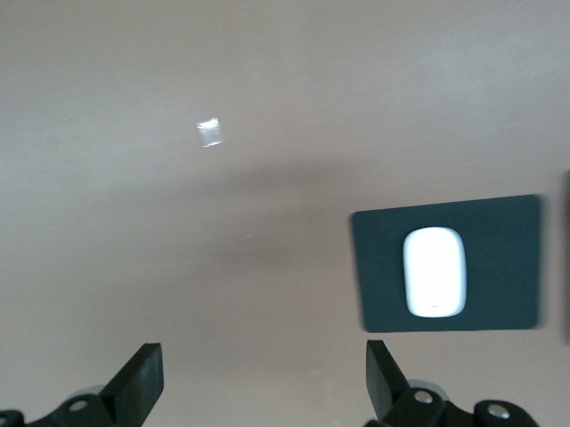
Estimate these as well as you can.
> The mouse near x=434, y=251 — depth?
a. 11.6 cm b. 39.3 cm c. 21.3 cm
b
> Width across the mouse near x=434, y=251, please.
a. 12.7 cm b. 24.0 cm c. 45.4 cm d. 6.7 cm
d
